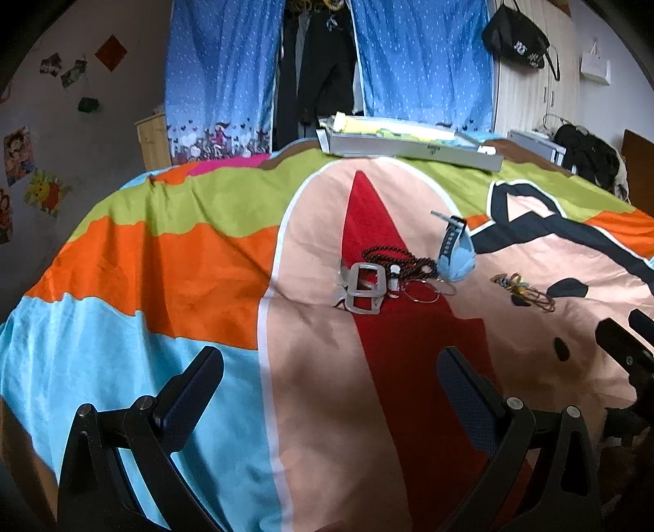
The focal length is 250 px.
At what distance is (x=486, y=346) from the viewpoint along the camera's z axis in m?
0.180

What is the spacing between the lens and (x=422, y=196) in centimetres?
35.5

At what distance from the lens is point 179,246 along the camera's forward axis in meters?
0.304

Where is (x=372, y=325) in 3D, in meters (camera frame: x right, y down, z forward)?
(0.037, 0.041, 0.201)

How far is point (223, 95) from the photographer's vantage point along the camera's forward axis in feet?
2.875

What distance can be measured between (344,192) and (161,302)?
28.3 cm

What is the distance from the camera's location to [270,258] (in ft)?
1.001

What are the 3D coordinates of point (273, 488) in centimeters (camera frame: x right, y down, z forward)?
(-3.6, 13.7, 11.6)

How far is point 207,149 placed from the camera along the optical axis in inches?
41.34

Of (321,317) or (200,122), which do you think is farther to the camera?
(200,122)

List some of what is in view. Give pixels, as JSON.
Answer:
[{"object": "grey metal buckle", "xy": [362, 286]}]

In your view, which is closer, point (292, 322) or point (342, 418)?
point (342, 418)

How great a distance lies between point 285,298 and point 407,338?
13.0cm

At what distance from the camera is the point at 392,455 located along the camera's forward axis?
0.122m

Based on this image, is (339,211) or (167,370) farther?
(339,211)

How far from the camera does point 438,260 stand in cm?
29.9

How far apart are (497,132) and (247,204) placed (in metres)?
1.315

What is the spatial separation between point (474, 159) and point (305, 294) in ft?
1.293
